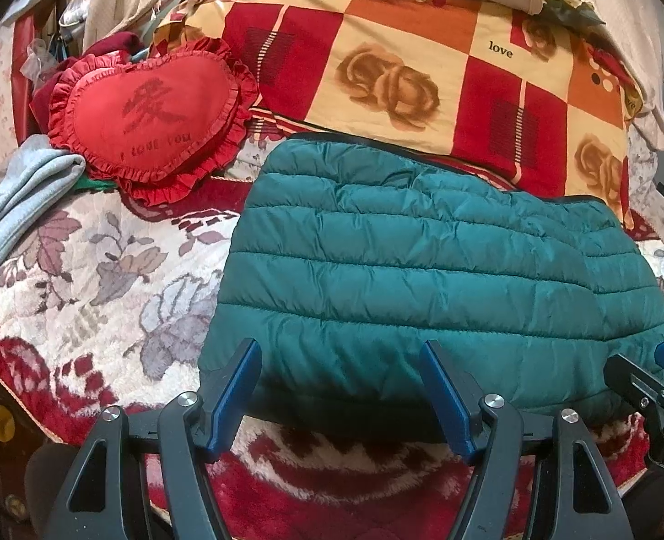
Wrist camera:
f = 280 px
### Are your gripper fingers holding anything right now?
No, nothing is held between them.

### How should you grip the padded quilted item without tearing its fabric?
Gently pinch a fold, then lift slowly

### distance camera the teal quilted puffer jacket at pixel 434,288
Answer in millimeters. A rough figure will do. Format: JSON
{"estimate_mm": 158}

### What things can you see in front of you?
Teal quilted garment, red heart cushion, rose-patterned fabric, floral blanket, light blue cloth

